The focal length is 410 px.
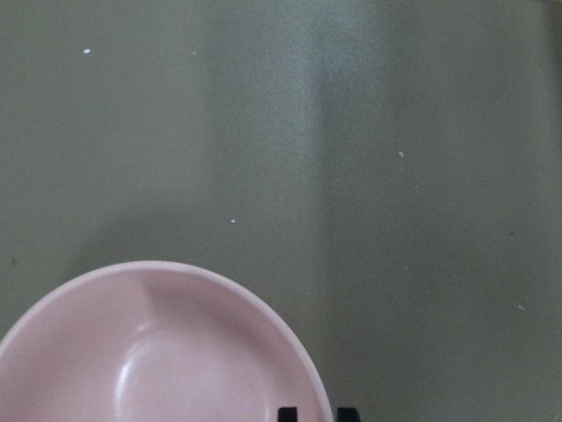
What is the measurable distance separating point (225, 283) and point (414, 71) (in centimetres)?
14.4

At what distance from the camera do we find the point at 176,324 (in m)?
0.193

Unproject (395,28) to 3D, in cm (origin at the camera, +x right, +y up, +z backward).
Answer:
(6.0, 9.6, -21.5)

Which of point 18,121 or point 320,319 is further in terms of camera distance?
point 18,121

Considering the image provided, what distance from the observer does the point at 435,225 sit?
0.652ft

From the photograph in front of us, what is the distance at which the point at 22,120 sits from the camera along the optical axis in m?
0.225

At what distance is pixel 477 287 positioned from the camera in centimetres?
19.3

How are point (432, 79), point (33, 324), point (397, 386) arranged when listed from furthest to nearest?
point (432, 79) > point (397, 386) > point (33, 324)

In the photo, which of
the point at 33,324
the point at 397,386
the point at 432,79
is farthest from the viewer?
the point at 432,79

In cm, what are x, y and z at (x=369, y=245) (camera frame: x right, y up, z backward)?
(4.3, -1.8, -20.0)

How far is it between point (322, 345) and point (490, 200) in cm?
10.8

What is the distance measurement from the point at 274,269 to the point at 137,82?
0.415ft

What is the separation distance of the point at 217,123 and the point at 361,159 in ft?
0.255

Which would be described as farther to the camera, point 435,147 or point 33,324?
point 435,147

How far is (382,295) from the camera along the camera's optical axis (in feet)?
0.642

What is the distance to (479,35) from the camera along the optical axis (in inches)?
8.32

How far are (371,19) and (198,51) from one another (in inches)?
3.76

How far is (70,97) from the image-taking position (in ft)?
0.736

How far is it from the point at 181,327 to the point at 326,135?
0.119 m

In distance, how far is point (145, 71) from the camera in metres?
0.223

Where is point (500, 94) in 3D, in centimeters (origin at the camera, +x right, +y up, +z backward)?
(11.1, 5.8, -20.6)

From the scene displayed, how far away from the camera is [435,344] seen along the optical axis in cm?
19.1

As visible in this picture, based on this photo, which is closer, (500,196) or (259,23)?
(500,196)
